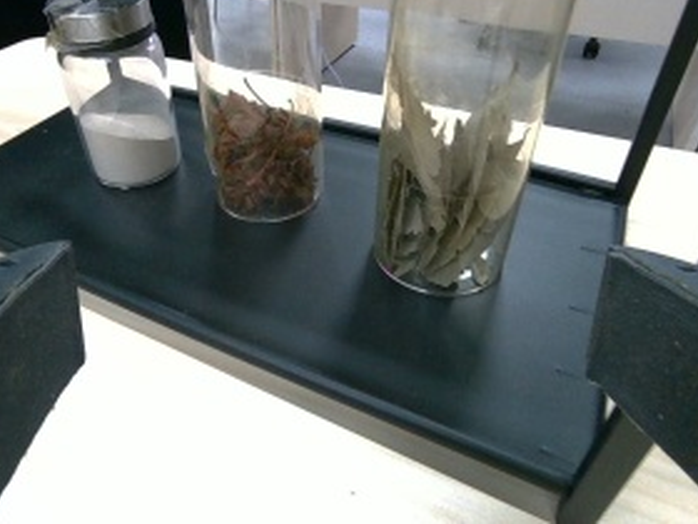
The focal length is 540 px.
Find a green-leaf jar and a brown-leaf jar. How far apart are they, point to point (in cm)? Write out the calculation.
Green-leaf jar: pixel (467, 113), depth ≈ 20.2 cm
Brown-leaf jar: pixel (258, 76), depth ≈ 25.2 cm
Gap in the image plane ≈ 8.5 cm
Depth gap = 25.2 − 20.2 = 5.0 cm
Total distance = √(gap in the image plane² + depth gap²) = √(8.5² + 5.0²) = 9.9 cm
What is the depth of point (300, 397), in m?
0.228
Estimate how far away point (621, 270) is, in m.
0.082
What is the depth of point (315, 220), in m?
0.309
